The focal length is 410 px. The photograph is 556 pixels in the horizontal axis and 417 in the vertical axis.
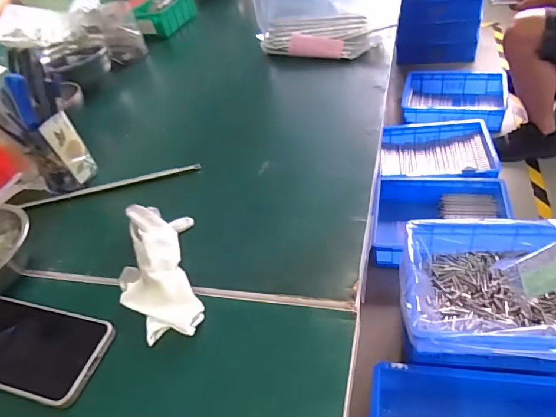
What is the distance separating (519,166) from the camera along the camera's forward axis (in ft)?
4.19

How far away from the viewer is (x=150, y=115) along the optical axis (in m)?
0.83

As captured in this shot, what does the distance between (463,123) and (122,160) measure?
117.5cm

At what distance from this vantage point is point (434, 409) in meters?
0.84

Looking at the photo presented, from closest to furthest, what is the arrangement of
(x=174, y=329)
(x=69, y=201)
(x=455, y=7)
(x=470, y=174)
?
1. (x=174, y=329)
2. (x=69, y=201)
3. (x=470, y=174)
4. (x=455, y=7)

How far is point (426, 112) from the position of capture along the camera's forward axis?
1521 millimetres

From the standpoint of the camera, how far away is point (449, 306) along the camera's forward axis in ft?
2.83

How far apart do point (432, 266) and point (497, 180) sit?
1.543ft

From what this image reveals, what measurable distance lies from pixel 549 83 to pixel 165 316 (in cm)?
128.2

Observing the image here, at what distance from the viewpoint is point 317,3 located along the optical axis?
0.69 metres

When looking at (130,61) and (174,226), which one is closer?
(174,226)

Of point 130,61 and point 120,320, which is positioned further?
point 130,61

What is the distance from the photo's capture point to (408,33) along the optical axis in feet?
5.60

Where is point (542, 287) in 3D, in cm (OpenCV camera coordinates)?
(54.3, 16.2, 79.7)

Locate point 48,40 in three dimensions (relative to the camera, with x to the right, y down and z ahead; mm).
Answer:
(-523, -384, 971)

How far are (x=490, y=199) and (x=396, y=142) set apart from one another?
0.40m

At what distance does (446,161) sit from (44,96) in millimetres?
1238

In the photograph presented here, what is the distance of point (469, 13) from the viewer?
1.59 metres

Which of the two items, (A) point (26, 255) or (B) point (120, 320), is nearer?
(B) point (120, 320)

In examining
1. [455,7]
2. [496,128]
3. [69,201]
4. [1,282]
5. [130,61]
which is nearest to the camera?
[1,282]

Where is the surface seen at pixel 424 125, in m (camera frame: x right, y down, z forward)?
(0.560, -0.317, 1.518)

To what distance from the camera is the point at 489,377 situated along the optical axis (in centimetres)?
81.1

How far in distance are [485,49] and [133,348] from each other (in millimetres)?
2021
